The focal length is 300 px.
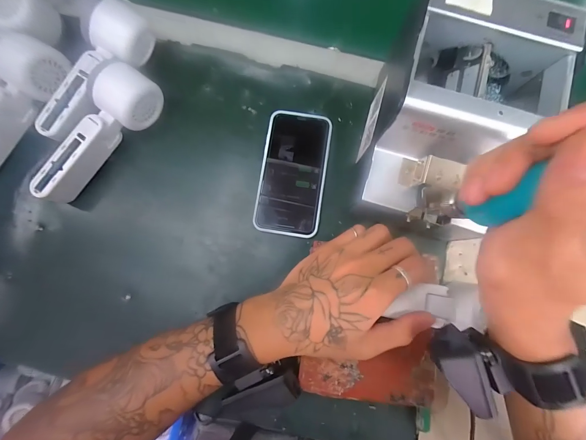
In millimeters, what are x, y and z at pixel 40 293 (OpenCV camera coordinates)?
(-286, 83, 338)

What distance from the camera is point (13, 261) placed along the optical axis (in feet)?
1.075

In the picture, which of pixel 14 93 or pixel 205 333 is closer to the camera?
pixel 205 333

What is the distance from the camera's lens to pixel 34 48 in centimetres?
30.5

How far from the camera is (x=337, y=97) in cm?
36.6

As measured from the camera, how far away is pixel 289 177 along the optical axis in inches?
13.44

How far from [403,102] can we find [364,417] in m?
0.309

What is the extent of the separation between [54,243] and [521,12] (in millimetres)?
485

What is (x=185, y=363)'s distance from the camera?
9.94 inches

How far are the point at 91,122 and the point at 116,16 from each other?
11.7 centimetres

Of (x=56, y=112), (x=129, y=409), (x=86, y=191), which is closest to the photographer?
(x=129, y=409)

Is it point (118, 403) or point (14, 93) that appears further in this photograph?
point (14, 93)

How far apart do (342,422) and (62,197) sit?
383 millimetres

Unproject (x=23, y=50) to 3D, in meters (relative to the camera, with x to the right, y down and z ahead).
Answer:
(-0.273, -0.173, 0.303)

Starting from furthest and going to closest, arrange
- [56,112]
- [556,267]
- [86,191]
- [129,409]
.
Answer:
[86,191], [56,112], [129,409], [556,267]

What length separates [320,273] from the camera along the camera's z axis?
261mm

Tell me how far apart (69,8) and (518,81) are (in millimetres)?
504

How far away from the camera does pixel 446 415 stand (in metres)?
0.312

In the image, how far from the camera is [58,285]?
0.341m

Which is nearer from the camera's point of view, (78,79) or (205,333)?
(205,333)

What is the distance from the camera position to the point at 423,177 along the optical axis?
0.254 m

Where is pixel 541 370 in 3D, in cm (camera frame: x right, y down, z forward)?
(15.5, 9.4, 18.6)

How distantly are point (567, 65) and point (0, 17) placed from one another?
0.515 meters
